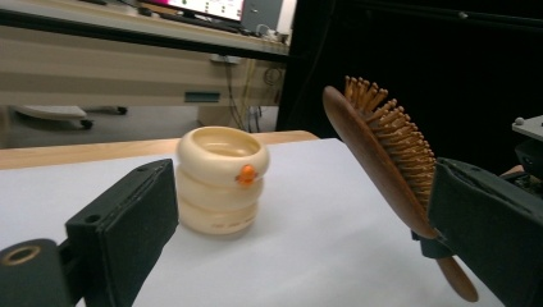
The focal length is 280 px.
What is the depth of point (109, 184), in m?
0.35
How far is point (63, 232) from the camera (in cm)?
27.2
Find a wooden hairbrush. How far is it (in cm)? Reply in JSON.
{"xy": [379, 134], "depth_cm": 17.8}
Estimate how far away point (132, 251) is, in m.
0.07
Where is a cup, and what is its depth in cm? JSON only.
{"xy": [219, 159], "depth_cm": 27.3}
